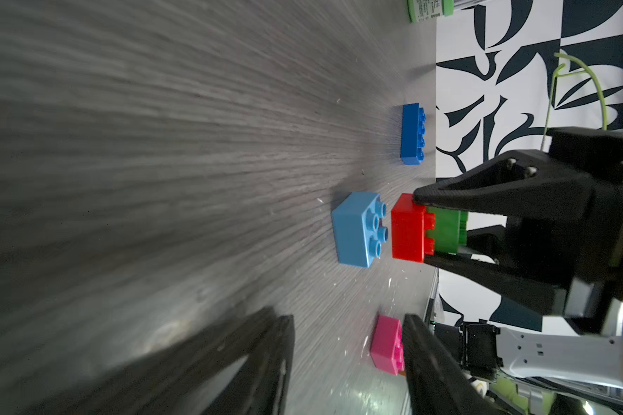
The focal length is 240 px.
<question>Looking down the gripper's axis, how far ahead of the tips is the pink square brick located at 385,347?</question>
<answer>approx. 5.7cm</answer>
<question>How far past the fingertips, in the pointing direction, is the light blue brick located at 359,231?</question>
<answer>approx. 4.2cm</answer>
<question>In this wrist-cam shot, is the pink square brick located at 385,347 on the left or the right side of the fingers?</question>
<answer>right</answer>
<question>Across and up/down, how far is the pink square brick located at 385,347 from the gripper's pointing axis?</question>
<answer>right by 3.5cm, then down by 10.0cm</answer>
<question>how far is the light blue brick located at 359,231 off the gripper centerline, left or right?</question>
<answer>right by 0.9cm</answer>
